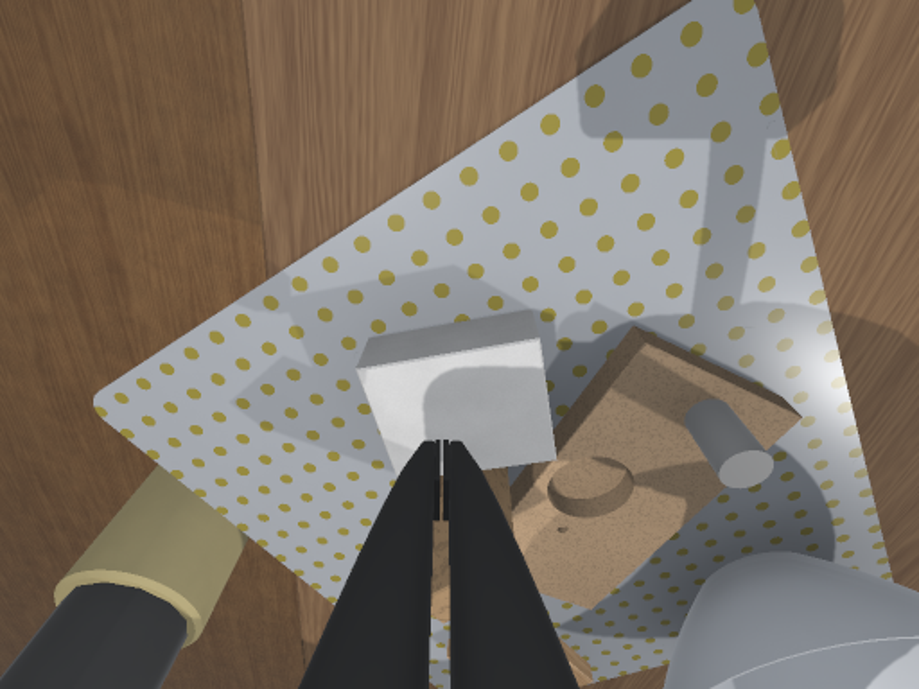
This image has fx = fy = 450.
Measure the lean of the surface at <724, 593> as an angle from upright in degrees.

about 39°

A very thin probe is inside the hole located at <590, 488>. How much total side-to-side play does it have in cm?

about 4.3 cm

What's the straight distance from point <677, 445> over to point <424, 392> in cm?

about 12.2 cm

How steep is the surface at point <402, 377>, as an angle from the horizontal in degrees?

about 0°

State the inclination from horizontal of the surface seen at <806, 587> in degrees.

about 56°

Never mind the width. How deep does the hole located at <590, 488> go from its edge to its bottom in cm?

about 1.2 cm

